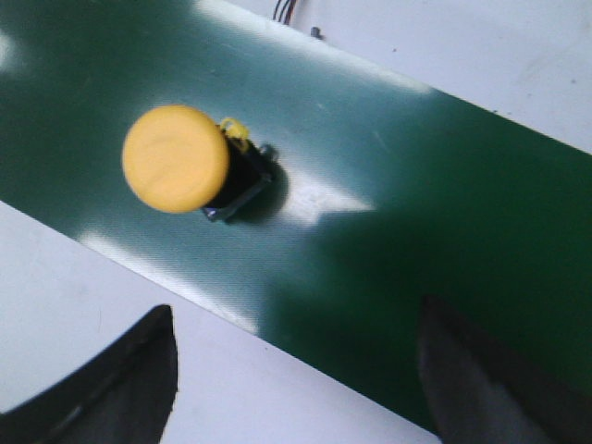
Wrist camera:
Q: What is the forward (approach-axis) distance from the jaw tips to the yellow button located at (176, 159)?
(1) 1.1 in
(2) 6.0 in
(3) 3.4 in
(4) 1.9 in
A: 4
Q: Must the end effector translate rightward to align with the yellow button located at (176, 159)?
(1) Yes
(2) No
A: 2
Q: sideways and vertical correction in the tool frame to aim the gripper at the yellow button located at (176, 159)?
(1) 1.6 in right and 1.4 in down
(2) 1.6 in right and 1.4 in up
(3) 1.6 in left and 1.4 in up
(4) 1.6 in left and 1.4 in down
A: 3
